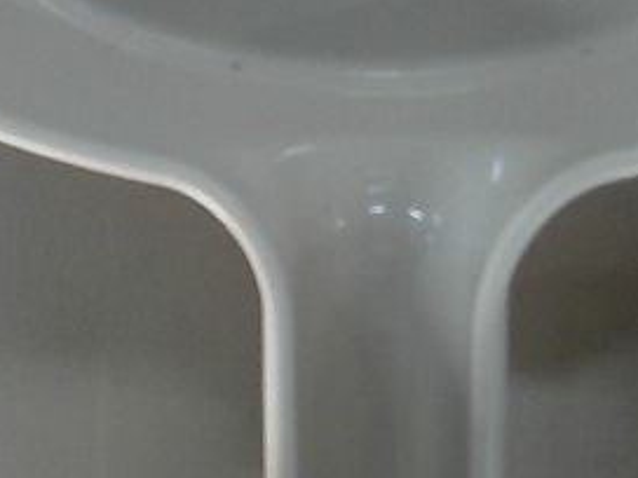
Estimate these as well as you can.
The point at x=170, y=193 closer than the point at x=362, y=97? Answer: no
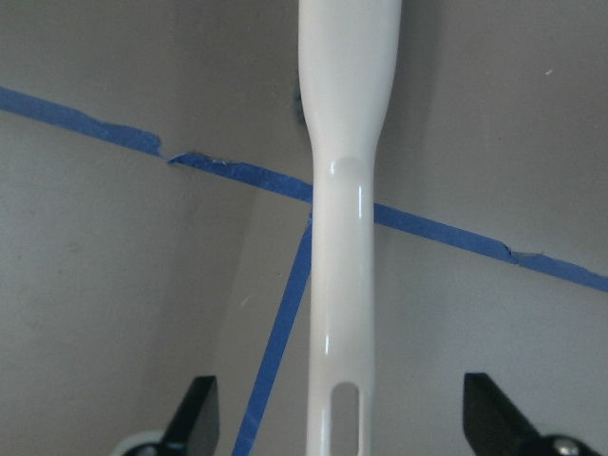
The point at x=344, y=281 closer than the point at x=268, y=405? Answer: yes
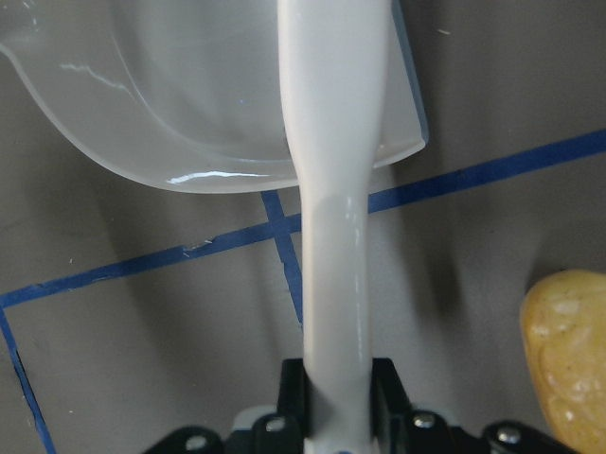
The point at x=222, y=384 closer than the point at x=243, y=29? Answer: no
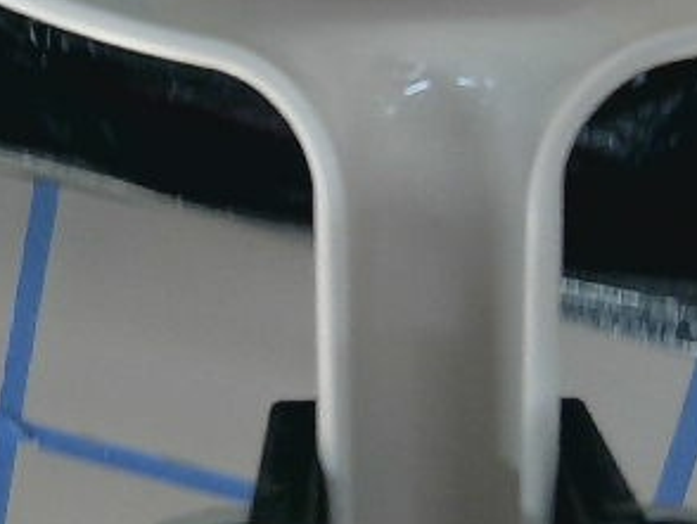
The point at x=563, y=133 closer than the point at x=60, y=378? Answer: yes
